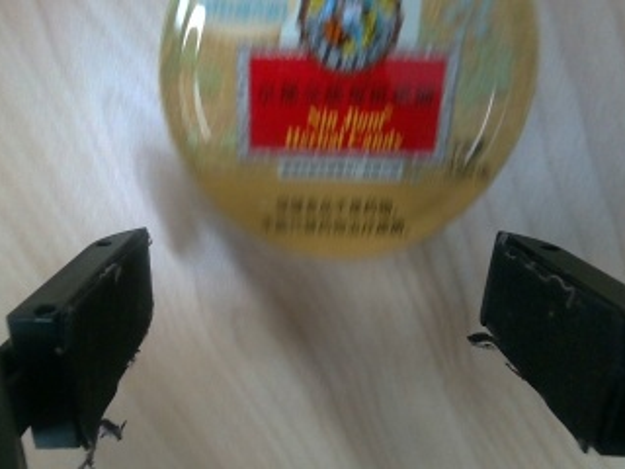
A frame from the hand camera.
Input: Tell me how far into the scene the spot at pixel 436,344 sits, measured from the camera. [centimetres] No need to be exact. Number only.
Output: 13
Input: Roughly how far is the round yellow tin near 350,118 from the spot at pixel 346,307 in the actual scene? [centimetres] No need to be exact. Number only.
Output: 5
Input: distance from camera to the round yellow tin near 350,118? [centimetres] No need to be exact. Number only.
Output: 10
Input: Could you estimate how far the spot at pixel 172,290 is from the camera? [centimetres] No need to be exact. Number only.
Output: 12
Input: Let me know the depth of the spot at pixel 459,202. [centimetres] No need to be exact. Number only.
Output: 11
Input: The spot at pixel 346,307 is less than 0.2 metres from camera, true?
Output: yes
